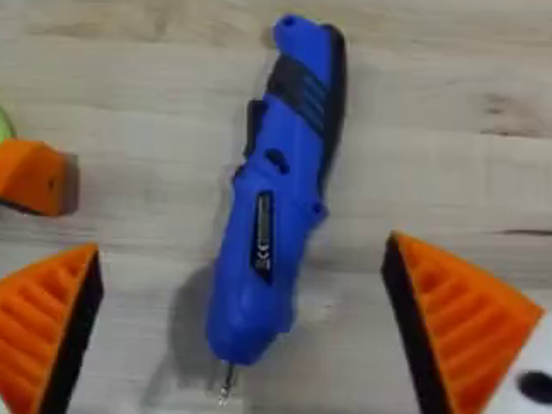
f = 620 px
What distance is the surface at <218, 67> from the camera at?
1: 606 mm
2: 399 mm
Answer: 2: 399 mm
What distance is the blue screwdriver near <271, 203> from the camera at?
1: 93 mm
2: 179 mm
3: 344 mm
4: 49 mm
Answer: 3: 344 mm
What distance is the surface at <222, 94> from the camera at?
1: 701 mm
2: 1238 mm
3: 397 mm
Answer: 3: 397 mm
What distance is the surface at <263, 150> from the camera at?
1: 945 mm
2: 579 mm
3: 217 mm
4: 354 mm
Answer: 4: 354 mm
